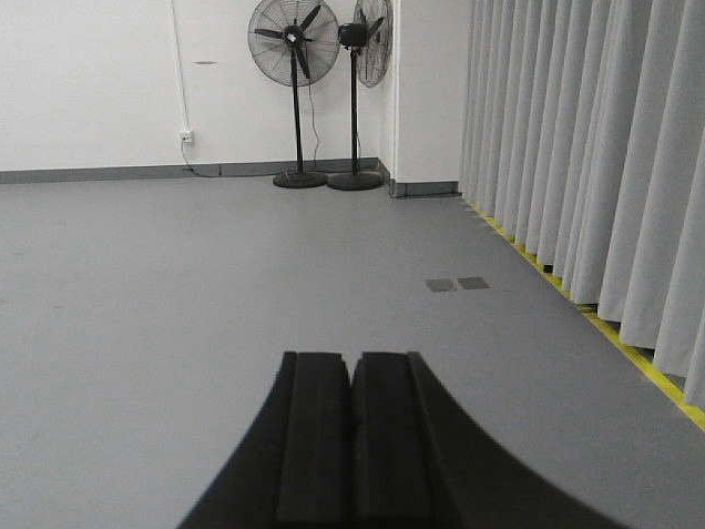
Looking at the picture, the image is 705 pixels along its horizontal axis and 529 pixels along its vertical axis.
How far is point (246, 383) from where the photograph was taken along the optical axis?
170.8 cm

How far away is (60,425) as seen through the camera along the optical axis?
5.091 ft

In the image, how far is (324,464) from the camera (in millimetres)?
93

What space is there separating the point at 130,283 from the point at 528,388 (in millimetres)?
1684

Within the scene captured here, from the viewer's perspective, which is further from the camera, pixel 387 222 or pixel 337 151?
pixel 337 151

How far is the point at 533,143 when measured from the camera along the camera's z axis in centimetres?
240.3

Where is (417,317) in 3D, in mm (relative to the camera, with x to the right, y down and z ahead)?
(243, 200, 2073)

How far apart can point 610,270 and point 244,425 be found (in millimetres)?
1291

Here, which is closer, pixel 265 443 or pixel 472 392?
pixel 265 443

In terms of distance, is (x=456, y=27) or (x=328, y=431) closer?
(x=328, y=431)

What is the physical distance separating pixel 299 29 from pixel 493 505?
3.881 metres

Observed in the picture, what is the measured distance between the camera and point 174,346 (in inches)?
75.34

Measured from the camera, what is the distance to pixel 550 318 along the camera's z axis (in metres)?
2.044

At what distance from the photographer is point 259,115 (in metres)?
3.970

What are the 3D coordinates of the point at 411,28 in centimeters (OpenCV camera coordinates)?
(33.9, -135.4, 312.8)

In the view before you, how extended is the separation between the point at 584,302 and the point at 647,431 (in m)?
0.641

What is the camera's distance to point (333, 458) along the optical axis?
0.312 ft

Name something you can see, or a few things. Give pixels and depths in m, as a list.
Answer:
- curtain (572, 143): 2.058 m
